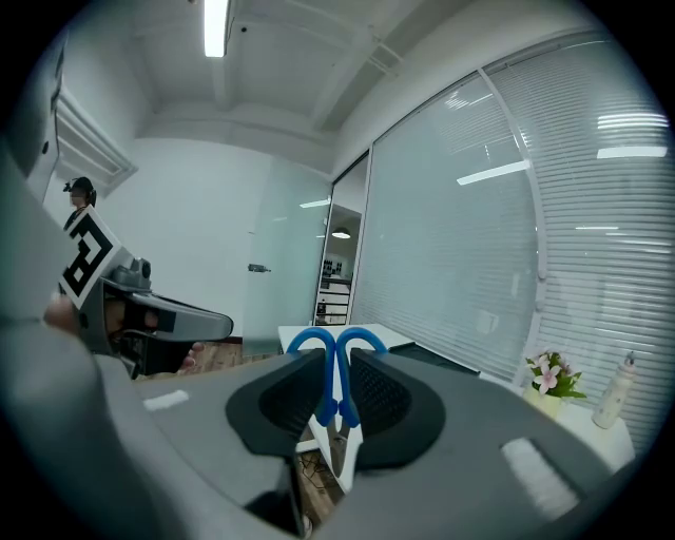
### what is distance of point (327, 146) to the camera
(Unit: feet) Number only.
7.7

### Tell me which of point (196, 300) and point (365, 259) is more distant from the lens.
point (196, 300)

### What's the 3D distance point (209, 204) to point (365, 259), in feet? Number only.
6.3

### Depth reading at point (209, 204), in feet? Number only.
5.1

